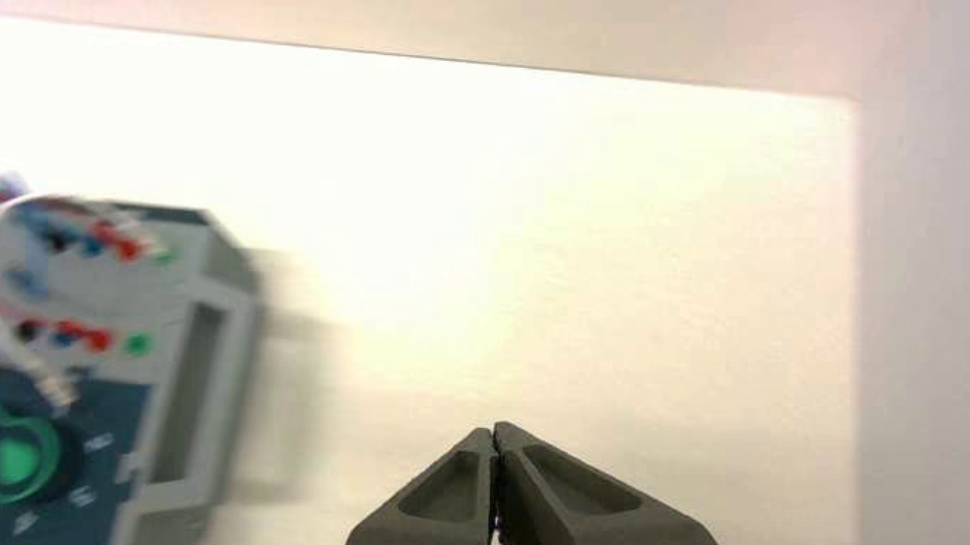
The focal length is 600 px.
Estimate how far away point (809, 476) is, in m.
0.376
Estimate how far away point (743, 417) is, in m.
0.389
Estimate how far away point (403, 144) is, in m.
0.462
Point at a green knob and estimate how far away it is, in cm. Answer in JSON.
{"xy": [14, 452], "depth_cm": 30.7}
